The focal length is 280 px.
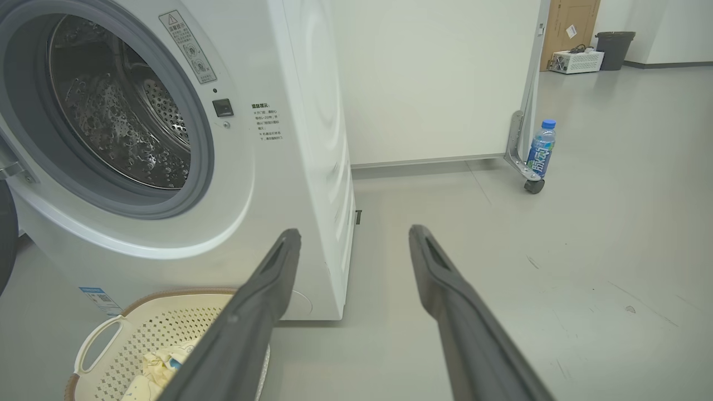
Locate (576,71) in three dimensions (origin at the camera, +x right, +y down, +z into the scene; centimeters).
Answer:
(183.1, -104.5, 221.5)

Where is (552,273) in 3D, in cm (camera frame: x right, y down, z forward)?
(46.6, 17.8, 64.2)

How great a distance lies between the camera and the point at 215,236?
18.92 inches

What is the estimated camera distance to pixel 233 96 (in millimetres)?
345

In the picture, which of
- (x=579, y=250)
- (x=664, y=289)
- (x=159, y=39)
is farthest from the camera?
(x=579, y=250)

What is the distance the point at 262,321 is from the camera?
7.4cm

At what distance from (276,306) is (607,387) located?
0.64 meters

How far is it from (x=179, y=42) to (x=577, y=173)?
1214mm

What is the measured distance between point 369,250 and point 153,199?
0.51m

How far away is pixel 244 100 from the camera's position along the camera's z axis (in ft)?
1.08

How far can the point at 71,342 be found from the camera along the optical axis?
62.4 cm

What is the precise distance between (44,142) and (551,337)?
0.95 m

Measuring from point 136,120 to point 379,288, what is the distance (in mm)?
672

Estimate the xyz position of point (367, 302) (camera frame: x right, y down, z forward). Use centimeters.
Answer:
(2.9, 24.0, 63.6)

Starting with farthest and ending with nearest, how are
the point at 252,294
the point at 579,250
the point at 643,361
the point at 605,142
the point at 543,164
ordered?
the point at 605,142 > the point at 543,164 > the point at 579,250 > the point at 643,361 > the point at 252,294

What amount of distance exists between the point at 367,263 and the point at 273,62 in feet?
1.81

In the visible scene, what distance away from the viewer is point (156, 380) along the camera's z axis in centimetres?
47.7

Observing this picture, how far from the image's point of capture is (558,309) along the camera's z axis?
56.5cm

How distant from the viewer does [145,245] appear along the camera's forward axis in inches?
20.15

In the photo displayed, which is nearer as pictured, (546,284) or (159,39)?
(159,39)

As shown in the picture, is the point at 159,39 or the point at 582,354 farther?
the point at 582,354

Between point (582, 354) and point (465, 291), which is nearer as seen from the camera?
point (465, 291)

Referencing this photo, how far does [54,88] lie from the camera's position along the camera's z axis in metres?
0.43
